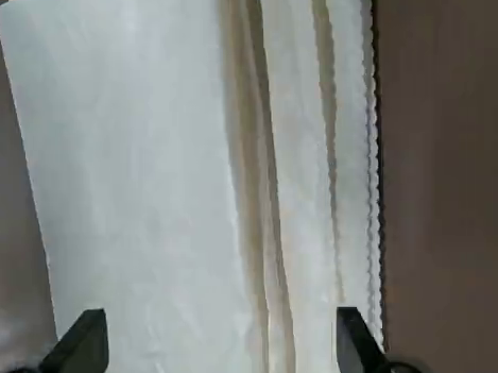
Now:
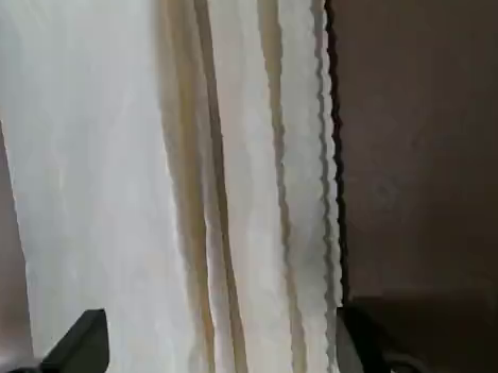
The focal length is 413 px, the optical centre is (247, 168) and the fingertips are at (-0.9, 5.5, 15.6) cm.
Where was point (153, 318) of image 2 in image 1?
[205, 303]
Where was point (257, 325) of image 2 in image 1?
[309, 312]
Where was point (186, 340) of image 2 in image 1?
[244, 319]
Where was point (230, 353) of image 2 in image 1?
[284, 332]
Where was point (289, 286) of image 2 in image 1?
[337, 281]
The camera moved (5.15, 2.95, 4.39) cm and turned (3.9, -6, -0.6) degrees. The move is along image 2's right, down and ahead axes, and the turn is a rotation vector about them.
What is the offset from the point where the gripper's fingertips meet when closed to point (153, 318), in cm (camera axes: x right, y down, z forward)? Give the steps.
In image 1: (205, 303)
Lens distortion: small
Without the rotation = (205, 303) rotated by (-3.9, 6, 0.6) degrees = (246, 334)
Shift in x = 246 - 153 = 93 px
Pixels from centre = 246 - 247 = -1 px
Depth = (focal length · move right - pixels from centre · move ahead) / shift = (413 · 5.15 - (-1) · 4.39) / 93 = (2126.95 - (-4.39)) / 93 = 2131.34 / 93 = 22.9 cm
Right of the camera = (x - centre x) · depth / focal length = (153 - 247) · 22.9 / 413 = -5.2 cm
Down from the camera = (y - centre y) · depth / focal length = (318 - 168) · 22.9 / 413 = 8.3 cm
From the fingertips = (right, down, depth) - fingertips = (-5.2, 8.3, 22.9) - (-0.9, 5.5, 15.6) = (-4.3, 2.8, 7.3) cm
Between the fingers? no
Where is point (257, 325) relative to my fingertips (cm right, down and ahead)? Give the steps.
In image 1: (309, 312)
Lens distortion: small
Without the rotation = (309, 312) rotated by (-3.9, 6, 0.6) degrees = (355, 349)
Shift in x = 355 - 257 = 98 px
Pixels from centre = 355 - 247 = 108 px
Depth = (focal length · move right - pixels from centre · move ahead) / shift = (413 · 5.15 - 108 · 4.39) / 98 = (2126.95 - 474.12) / 98 = 1652.83 / 98 = 16.9 cm
Right of the camera = (x - centre x) · depth / focal length = (257 - 247) · 16.9 / 413 = 0.4 cm
Down from the camera = (y - centre y) · depth / focal length = (325 - 168) · 16.9 / 413 = 6.4 cm
From the fingertips = (right, down, depth) - fingertips = (0.4, 6.4, 16.9) - (-0.9, 5.5, 15.6) = (1.3, 0.9, 1.3) cm
Between the fingers? maybe
